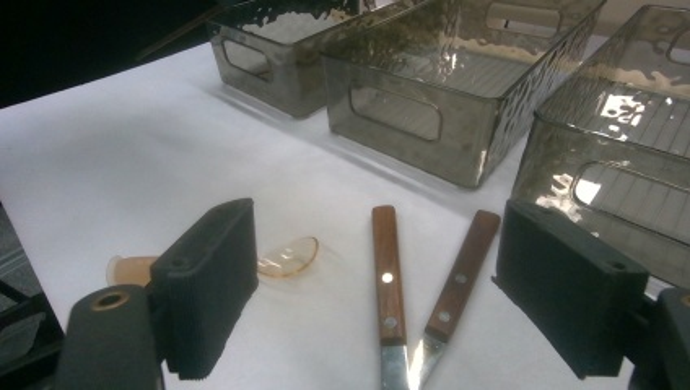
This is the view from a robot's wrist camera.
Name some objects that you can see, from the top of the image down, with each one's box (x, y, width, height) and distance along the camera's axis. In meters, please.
gray transparent plastic bin: [322, 0, 282, 188], 0.230 m
gray transparent plastic bin: [207, 0, 200, 117], 0.328 m
gray transparent plastic bin: [513, 6, 177, 282], 0.179 m
wooden handled knife: [373, 206, 35, 184], 0.181 m
wooden handled knife: [408, 210, 92, 180], 0.180 m
clear amber plastic spoon: [106, 237, 213, 49], 0.231 m

